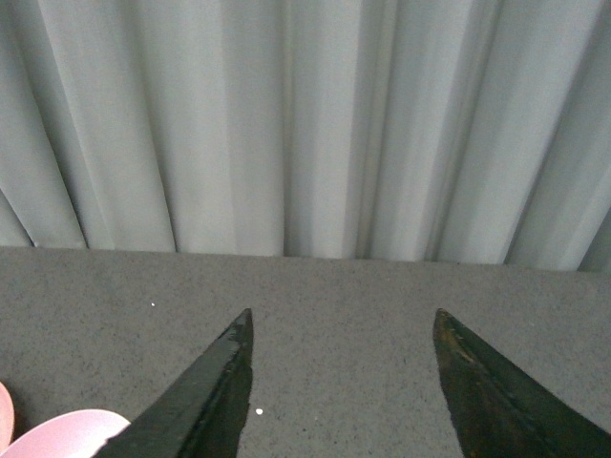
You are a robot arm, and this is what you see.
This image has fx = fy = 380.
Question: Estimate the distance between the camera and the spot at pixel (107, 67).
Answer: 44.4 cm or so.

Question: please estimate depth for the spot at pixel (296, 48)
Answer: Looks like 47.2 cm.

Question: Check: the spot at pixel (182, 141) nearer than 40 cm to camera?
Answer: no

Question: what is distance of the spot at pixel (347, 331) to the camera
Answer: About 48.3 cm.

